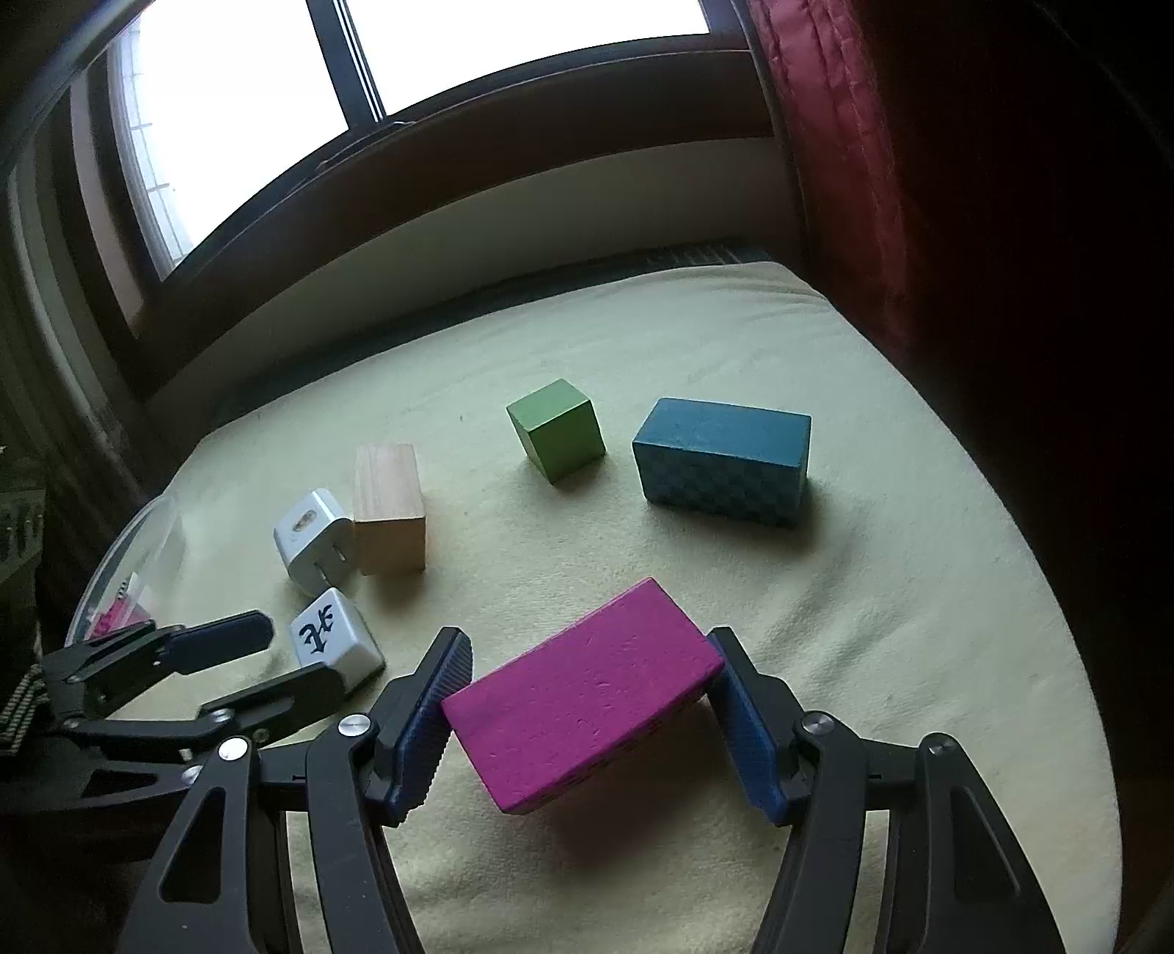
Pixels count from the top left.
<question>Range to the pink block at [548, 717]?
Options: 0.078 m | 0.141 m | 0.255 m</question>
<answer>0.078 m</answer>
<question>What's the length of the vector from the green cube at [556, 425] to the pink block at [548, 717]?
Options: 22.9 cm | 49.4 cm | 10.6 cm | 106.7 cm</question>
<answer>10.6 cm</answer>
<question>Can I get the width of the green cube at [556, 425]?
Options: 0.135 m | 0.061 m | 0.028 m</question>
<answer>0.028 m</answer>
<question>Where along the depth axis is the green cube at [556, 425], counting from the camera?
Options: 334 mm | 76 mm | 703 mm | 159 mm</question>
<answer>159 mm</answer>
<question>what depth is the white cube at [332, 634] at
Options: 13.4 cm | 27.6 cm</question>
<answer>13.4 cm</answer>
